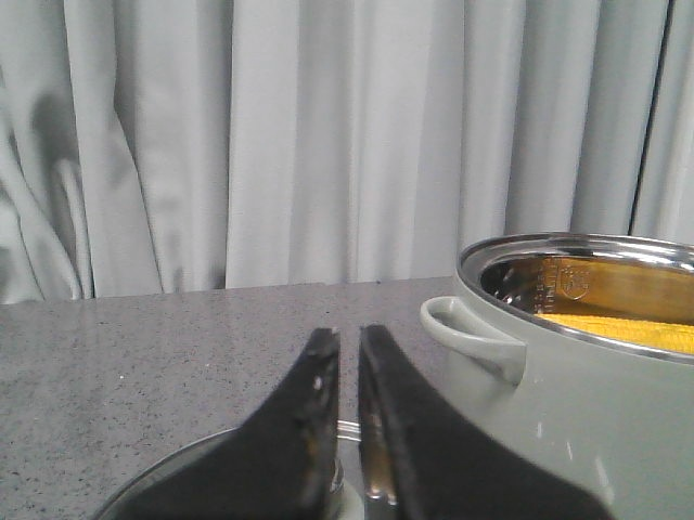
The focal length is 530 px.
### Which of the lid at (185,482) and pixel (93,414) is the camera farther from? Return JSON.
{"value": "pixel (93,414)"}

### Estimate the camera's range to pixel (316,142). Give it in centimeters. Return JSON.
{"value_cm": 69.5}

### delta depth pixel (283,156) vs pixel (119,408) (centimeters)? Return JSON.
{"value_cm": 24.0}

